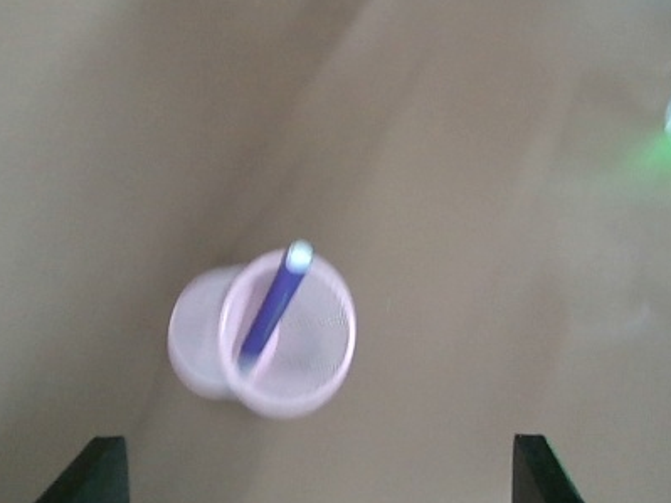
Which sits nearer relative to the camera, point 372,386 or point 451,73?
point 372,386

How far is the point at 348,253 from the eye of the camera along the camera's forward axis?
0.54m

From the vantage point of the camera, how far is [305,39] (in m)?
0.54

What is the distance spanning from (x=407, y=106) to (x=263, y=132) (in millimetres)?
155

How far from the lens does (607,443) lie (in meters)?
0.69

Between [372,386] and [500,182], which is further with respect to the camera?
[500,182]

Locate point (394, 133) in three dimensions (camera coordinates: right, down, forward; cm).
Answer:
(5.3, -10.6, 57.8)

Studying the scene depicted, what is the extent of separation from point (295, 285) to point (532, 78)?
459mm

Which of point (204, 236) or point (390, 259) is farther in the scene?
point (390, 259)

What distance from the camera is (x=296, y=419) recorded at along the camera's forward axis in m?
0.49

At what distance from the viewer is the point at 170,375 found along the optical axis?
0.45 meters

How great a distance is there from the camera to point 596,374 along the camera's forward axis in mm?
695

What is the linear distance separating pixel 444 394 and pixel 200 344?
0.804ft

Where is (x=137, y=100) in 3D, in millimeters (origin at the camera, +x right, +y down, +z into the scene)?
(-138, -106, 453)

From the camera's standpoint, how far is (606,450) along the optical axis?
687 millimetres

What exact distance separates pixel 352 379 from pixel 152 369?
161 mm

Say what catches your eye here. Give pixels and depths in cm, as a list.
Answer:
- holder [317, 359]: 41.3 cm

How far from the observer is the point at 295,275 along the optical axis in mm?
363
